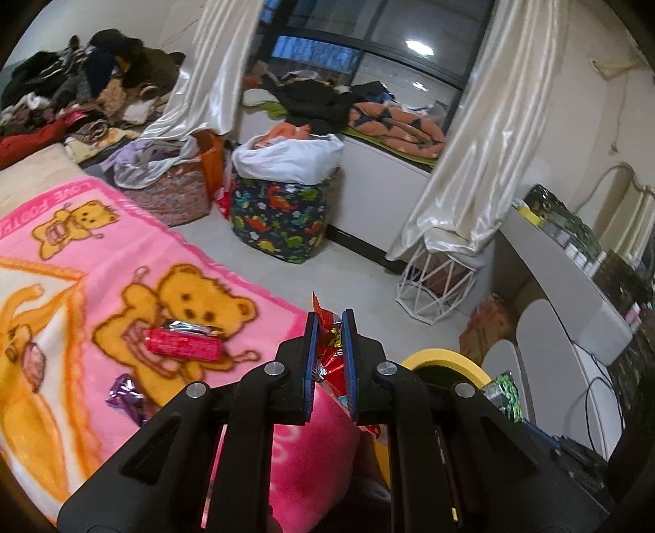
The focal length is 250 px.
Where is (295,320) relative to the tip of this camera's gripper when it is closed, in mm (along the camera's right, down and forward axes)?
(-46, 51, 225)

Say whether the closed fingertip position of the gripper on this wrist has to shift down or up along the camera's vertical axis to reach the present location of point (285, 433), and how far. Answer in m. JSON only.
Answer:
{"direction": "down", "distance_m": 0.150}

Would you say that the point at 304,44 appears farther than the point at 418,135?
Yes

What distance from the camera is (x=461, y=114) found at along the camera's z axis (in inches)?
35.88

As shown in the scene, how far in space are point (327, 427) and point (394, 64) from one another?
2.249 metres

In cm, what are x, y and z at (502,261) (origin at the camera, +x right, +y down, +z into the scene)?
(100.5, 0.6, 119.9)

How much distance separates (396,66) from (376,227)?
1393 mm

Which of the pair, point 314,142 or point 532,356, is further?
point 314,142

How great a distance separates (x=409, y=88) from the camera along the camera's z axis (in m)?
1.592

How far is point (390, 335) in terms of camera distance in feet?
3.647

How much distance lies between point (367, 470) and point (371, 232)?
135.0 centimetres

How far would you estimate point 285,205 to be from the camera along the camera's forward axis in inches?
41.85

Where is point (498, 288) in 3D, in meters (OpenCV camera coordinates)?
(1.033, 0.167, 1.268)

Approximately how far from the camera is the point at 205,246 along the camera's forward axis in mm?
1159

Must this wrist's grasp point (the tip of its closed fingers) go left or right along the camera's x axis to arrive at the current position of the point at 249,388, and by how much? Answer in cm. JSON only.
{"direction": "left", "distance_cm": 2.4}

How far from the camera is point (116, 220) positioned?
37.8 centimetres

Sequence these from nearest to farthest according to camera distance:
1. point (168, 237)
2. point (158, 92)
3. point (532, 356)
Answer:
point (168, 237) → point (532, 356) → point (158, 92)

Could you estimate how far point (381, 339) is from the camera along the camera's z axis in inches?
42.19

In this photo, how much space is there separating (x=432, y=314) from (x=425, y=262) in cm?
30.7

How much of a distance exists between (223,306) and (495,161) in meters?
1.150

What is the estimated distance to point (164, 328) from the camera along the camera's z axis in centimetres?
25.7

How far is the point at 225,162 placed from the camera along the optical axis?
1.489 metres

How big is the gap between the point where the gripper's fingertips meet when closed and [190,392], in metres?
0.080

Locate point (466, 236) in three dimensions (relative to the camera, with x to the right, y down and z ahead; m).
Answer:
(0.676, -0.116, 1.091)

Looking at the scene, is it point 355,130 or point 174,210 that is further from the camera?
point 355,130

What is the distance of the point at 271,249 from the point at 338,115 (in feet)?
2.600

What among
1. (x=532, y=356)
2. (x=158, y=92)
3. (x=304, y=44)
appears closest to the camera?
(x=532, y=356)
